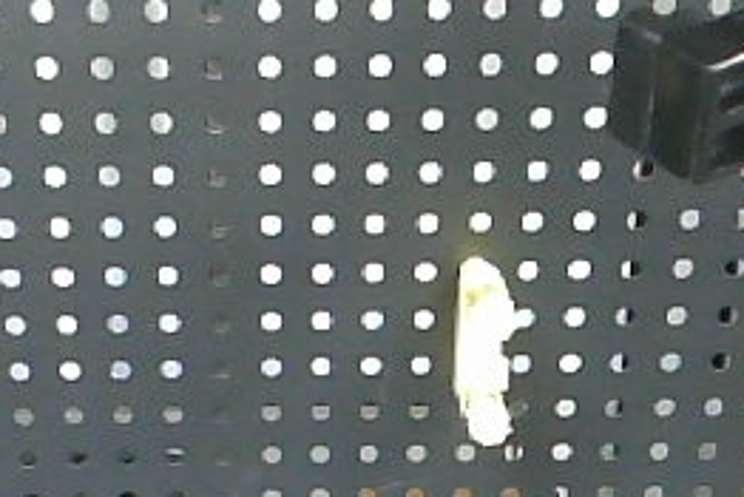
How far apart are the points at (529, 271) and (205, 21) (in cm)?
12.2
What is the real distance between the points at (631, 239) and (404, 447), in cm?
9.6
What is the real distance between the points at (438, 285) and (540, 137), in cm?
5.4
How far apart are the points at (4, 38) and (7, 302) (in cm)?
7.9
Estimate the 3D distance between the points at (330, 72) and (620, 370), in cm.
13.2
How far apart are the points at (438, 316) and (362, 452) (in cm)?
5.3
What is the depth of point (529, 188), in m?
0.416
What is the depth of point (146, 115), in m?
0.404
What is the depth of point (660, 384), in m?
0.445
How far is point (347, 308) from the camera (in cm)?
43.2
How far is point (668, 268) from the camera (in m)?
0.428
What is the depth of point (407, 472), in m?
0.459
